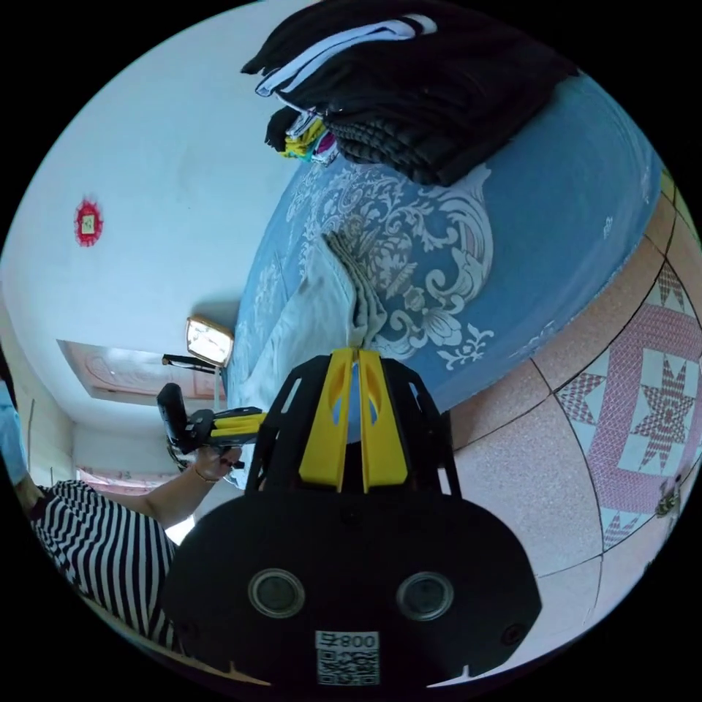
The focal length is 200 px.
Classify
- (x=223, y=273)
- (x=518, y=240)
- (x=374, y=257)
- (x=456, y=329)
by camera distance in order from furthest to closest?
(x=223, y=273)
(x=374, y=257)
(x=456, y=329)
(x=518, y=240)

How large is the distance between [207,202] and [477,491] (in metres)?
1.497

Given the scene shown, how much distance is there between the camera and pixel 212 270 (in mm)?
870

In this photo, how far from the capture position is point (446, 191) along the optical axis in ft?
0.438

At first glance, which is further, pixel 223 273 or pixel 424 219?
pixel 223 273

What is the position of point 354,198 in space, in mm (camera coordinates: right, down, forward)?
(1, -239, 254)

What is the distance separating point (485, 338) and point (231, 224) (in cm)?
105.3

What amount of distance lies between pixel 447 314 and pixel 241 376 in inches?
40.56

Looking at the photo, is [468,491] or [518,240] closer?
[518,240]

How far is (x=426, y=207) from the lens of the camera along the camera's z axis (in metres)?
0.152

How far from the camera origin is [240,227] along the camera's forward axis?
0.747 m

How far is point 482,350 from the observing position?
162mm

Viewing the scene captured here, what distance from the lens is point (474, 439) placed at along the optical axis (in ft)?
1.800

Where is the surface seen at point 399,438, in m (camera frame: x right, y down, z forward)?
(0.017, 0.029, 0.071)

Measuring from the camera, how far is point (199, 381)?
1725 mm

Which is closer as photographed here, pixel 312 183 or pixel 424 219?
pixel 424 219

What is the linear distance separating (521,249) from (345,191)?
0.301 m

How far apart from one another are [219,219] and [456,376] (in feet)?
3.493

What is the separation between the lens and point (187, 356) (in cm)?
129.2

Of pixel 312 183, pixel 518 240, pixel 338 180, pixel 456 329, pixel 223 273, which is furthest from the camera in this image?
pixel 223 273

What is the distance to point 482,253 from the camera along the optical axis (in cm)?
11.8

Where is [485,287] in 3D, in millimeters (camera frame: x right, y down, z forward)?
(97, -52, 126)

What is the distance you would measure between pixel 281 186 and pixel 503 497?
139.8cm
